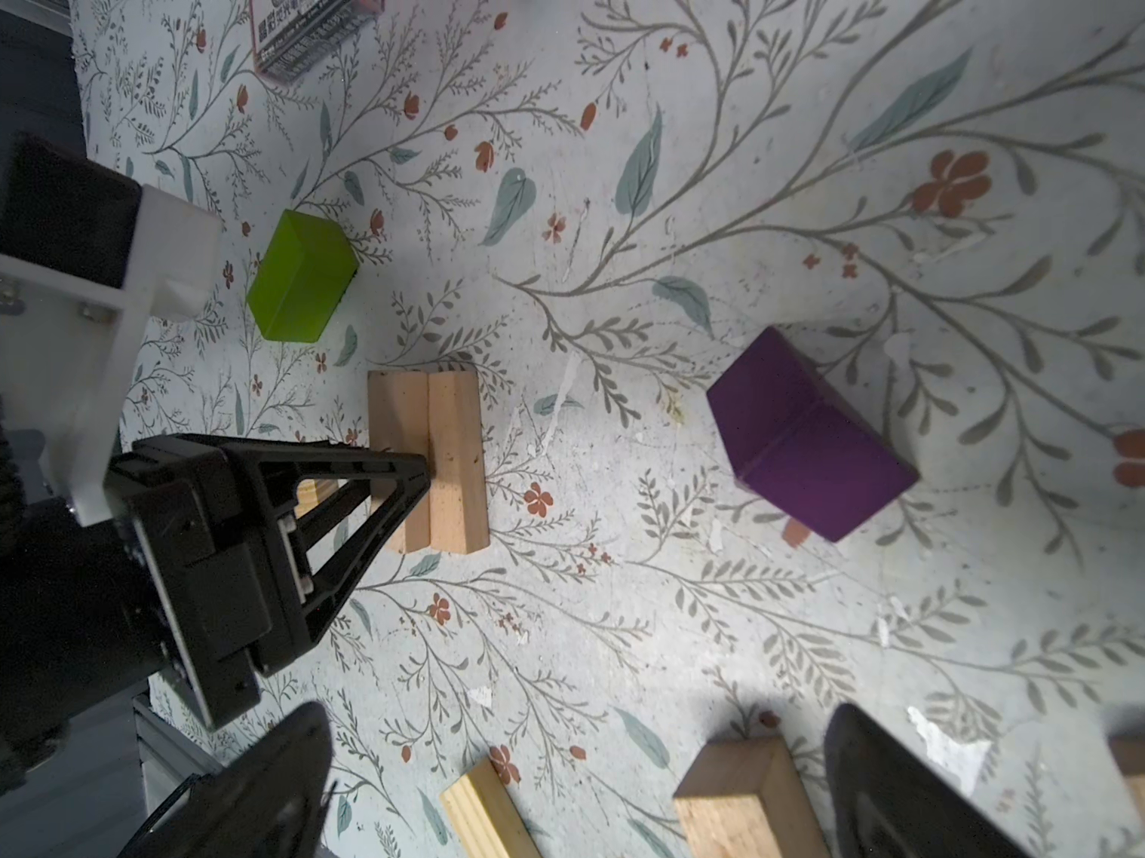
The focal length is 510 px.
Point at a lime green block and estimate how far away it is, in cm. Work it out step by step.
Location: (311, 265)
Endpoints: (276, 340), (329, 219)
Size in the image = sqrt((329 - 276)**2 + (340 - 219)**2) = 132 px
Real size ~ 6.8 cm
Distance from the camera = focal length * real size / size in the image = 510 * 6.8 / 132 = 26.3 cm
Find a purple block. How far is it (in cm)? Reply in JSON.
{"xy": [803, 450], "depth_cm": 13.0}
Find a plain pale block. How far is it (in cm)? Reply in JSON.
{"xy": [748, 818], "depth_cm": 14.4}
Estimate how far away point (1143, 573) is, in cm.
11.4
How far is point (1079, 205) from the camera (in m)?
0.115
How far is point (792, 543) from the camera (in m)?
0.157
